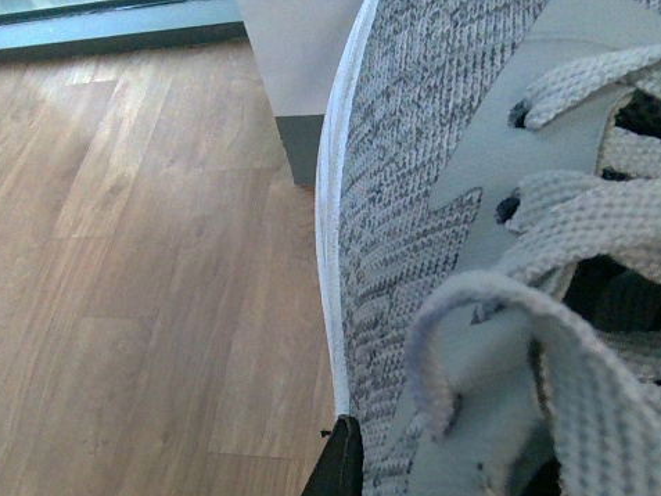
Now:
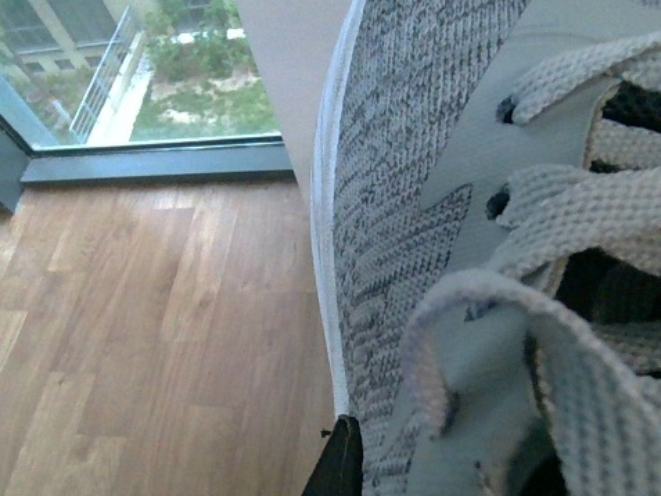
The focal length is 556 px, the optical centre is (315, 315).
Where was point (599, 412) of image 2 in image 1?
moved
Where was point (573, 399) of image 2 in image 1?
moved
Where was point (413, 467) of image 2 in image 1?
on the gripper
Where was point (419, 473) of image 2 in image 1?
on the gripper
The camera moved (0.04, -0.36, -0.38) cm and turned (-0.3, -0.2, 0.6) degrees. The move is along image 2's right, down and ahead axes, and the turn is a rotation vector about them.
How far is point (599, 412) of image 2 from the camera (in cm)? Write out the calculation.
Same point in image 1: it moved, so can't triangulate
Depth ≈ 6.0 cm
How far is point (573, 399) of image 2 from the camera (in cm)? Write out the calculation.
Same point in image 1: it moved, so can't triangulate
Depth ≈ 6.2 cm
